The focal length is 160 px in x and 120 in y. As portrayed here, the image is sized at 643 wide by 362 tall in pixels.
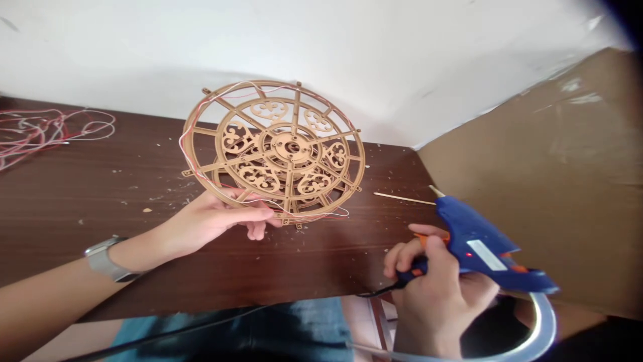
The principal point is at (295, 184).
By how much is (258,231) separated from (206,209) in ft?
0.227

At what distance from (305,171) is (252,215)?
107 mm

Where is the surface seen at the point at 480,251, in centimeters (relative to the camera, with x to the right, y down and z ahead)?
(16.5, 7.9, 14.4)

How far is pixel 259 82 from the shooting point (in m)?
0.221

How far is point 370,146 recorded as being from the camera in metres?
0.417

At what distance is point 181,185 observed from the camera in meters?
0.264

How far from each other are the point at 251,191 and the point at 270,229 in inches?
3.90

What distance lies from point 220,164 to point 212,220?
0.086 meters

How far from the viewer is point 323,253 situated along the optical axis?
0.254 m

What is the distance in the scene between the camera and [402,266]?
176 mm

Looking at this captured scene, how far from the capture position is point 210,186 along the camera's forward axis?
189mm

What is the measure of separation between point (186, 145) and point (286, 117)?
141mm

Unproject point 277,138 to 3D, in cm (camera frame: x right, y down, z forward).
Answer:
(-2.2, -8.3, 22.5)

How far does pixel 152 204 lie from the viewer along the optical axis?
0.242 m

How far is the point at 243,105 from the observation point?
0.215 metres

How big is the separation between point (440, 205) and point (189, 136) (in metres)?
0.298

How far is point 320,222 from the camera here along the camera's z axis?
0.277 meters

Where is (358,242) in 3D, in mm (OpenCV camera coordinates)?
(111, 133, 276)
